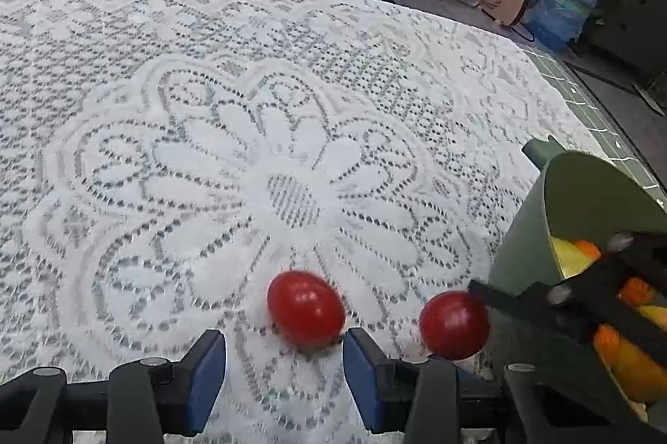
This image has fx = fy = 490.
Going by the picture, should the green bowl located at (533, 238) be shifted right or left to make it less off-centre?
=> Left.
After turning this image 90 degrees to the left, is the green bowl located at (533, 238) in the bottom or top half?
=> Top.
